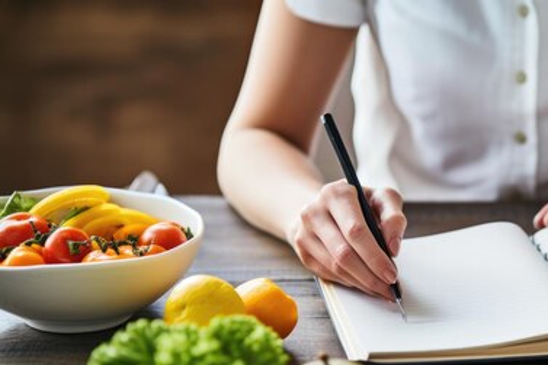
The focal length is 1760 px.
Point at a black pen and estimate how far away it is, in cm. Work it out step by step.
Position in the image: (361, 197)
Opposite edges: (326, 114), (406, 320)
Size in pixels = √((406 − 326)² + (320 − 114)²) = 221 px
True size ≈ 15.2 cm
Depth = focal length × true size / size in pixels = 1760 × 15.2 / 221 = 121.0 cm
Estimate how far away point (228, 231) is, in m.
1.41
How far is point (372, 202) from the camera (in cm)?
124.5
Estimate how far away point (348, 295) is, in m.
1.21
